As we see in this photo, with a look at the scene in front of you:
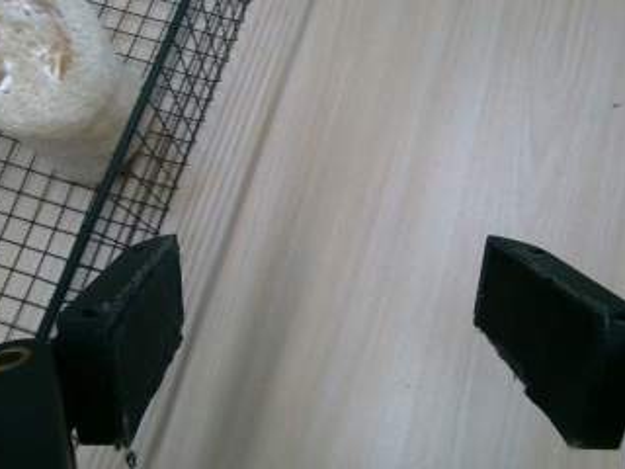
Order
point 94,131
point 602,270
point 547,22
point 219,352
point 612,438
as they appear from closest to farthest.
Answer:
point 612,438 < point 94,131 < point 219,352 < point 602,270 < point 547,22

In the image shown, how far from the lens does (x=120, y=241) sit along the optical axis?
0.21 meters

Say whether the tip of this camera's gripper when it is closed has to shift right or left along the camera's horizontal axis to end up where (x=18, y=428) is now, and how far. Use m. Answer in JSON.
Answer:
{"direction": "left", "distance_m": 0.040}

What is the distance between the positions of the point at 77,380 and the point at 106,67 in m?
0.13

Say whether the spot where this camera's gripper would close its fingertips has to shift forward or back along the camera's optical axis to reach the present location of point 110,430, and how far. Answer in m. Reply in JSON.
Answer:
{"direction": "back", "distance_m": 0.046}

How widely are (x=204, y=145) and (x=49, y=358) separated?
0.18 metres

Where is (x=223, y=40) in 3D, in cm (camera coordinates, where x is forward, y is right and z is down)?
(23.9, -5.1, -11.2)

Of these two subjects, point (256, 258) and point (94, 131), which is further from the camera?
point (256, 258)

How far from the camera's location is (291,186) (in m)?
0.23

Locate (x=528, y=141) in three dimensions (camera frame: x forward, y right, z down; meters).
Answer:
(0.240, 0.120, -0.052)

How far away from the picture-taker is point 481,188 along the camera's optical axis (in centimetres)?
23.3

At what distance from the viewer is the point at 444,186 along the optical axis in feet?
0.76

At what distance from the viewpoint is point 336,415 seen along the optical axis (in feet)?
0.67

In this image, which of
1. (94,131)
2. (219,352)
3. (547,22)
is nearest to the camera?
(94,131)

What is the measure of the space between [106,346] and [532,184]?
0.764 feet

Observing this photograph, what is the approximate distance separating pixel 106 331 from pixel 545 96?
263 millimetres

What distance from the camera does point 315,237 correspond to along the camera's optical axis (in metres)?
0.22

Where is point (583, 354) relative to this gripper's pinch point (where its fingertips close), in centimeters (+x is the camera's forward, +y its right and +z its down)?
(-4.2, 3.9, 1.3)

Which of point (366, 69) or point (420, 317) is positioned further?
point (366, 69)

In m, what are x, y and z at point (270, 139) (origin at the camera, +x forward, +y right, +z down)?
(0.230, -0.023, -0.052)

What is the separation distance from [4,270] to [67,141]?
93 millimetres

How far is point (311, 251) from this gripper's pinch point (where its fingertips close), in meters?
0.11

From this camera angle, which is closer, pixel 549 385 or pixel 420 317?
pixel 549 385

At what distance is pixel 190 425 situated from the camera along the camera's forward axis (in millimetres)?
199

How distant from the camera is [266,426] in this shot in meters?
0.20

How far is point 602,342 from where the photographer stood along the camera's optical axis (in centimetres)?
6.7

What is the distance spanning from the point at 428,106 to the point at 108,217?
0.18 m
